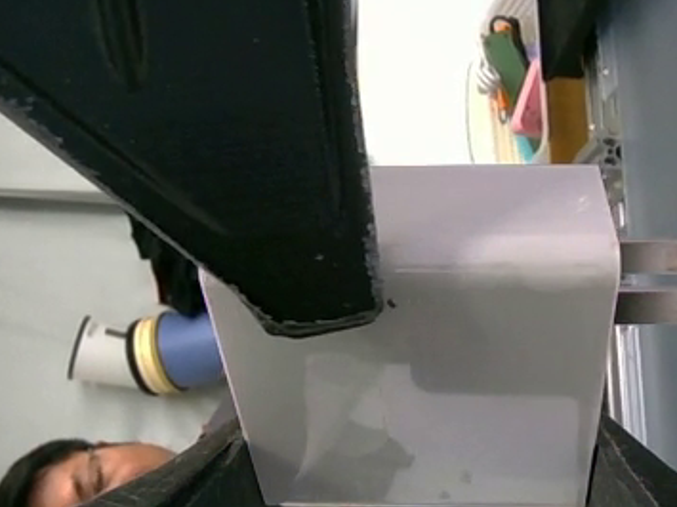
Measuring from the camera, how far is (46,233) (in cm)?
235.8

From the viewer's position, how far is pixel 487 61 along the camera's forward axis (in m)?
1.293

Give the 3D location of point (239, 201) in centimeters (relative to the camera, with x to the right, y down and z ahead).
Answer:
(-1.0, -0.5, 8.2)

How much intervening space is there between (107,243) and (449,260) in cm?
236.3

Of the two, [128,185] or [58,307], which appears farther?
[58,307]

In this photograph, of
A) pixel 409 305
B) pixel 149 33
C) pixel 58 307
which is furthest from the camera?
pixel 58 307

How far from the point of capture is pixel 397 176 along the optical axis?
0.367 ft

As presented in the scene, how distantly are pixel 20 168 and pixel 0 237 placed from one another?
0.211m

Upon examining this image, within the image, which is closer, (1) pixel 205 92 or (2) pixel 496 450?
(1) pixel 205 92

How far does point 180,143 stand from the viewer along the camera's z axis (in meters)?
0.080

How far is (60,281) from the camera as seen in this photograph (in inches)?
91.33

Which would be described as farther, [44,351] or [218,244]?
[44,351]

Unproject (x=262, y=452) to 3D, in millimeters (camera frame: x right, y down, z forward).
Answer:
(-12, 32, 119)

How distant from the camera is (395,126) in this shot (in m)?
2.069

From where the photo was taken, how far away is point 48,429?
7.249 feet

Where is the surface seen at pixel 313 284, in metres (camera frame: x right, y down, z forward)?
(-0.003, 0.004, 0.090)

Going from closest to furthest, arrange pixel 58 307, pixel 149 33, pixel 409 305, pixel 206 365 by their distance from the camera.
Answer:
1. pixel 149 33
2. pixel 409 305
3. pixel 206 365
4. pixel 58 307

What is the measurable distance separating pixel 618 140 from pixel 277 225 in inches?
28.67

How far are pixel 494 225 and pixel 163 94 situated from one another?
1.74 inches

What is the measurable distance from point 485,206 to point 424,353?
22 mm

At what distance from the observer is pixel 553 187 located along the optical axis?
0.344ft

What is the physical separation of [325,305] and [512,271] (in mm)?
24

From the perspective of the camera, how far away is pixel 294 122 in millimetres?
78
